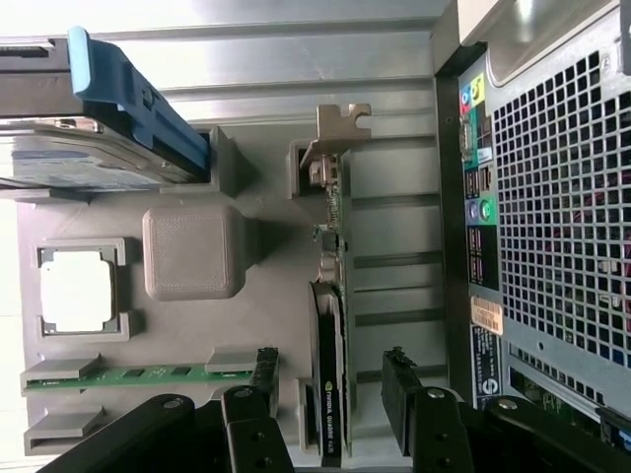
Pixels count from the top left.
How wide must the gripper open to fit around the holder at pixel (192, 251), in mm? 30 mm
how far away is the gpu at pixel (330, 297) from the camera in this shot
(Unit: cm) 18.7 cm
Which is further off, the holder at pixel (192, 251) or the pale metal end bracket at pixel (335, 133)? The pale metal end bracket
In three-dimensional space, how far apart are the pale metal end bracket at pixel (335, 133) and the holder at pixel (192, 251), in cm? 6.3 cm
